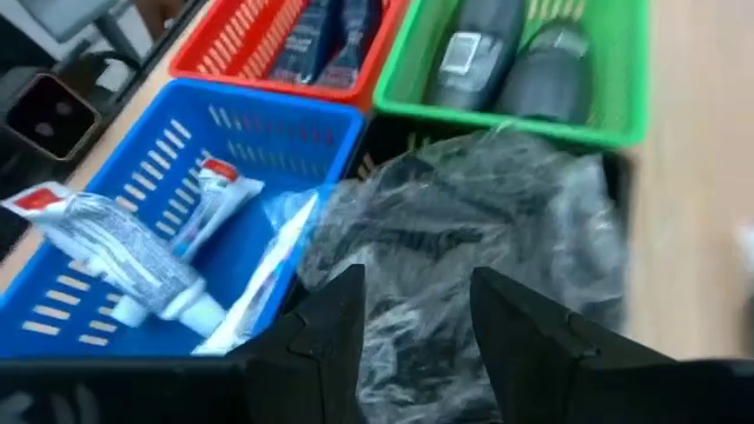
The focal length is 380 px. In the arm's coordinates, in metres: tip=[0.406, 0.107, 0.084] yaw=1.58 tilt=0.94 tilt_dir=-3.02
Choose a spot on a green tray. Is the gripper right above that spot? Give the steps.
Green tray: pixel (614, 19)
Spot straight below the gripper: (421, 299)
Error right in the image ≈ 0.112 m
Error up in the image ≈ 0.155 m
Image right, in the arm's axes = (cos(yaw), sin(yaw)) = (cos(1.58), sin(1.58)) = (-0.009, 1.000)
Image up, in the arm's axes = (-sin(yaw), cos(yaw)) = (-1.000, -0.009)
Move = error right × image right + error up × image up = 0.112 × (-0.009, 1.000) + 0.155 × (-1.000, -0.009) = (-0.156, 0.111) m
Goal = tip + move = (0.406, 0.107) + (-0.156, 0.111) = (0.250, 0.218) m
Length of the move = √((-0.156)² + 0.111²) = 0.191 m
Lined up (within 0.02 m)? 0.191 ≥ 0.02, so no
